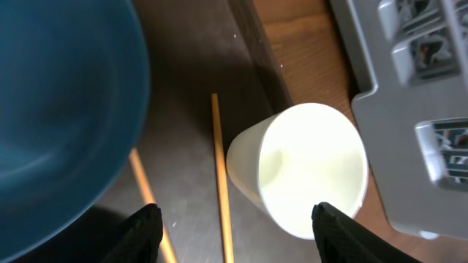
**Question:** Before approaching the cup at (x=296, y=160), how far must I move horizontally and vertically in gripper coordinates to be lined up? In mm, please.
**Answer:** Right by 49 mm, down by 32 mm.

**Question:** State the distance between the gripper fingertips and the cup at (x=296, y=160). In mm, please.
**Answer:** 107 mm.

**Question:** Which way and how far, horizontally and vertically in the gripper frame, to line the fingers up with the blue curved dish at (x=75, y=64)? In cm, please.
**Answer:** Left by 10.9 cm, up by 4.3 cm.

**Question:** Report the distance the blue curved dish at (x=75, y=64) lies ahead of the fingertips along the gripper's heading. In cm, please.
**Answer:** 9.5 cm.

